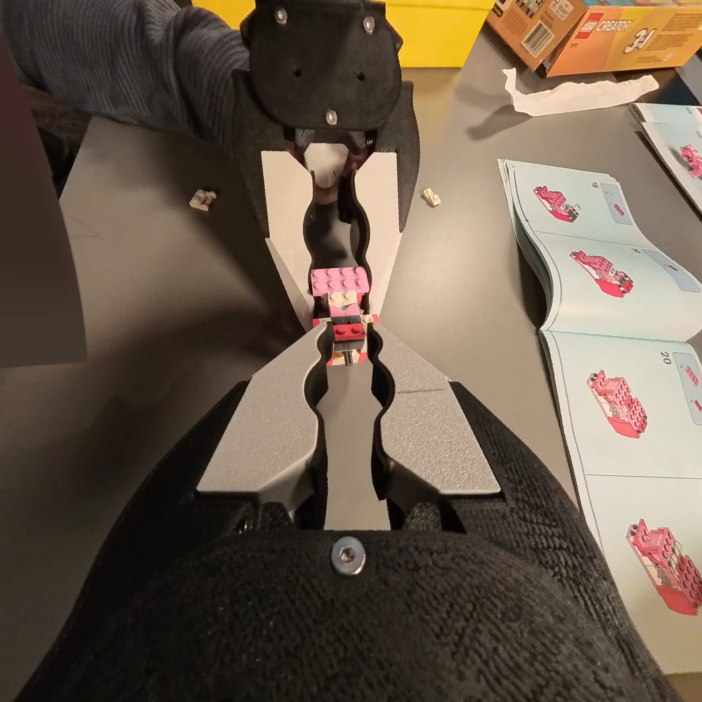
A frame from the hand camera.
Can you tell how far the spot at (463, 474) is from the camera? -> Maybe 2.6 inches.
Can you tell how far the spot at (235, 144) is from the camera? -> Maybe 5.7 inches.
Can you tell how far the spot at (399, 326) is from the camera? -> Maybe 8.3 inches.
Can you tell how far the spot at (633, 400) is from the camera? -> Maybe 8.3 inches.
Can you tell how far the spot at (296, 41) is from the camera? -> Maybe 5.3 inches.
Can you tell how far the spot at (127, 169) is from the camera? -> Maybe 9.1 inches.
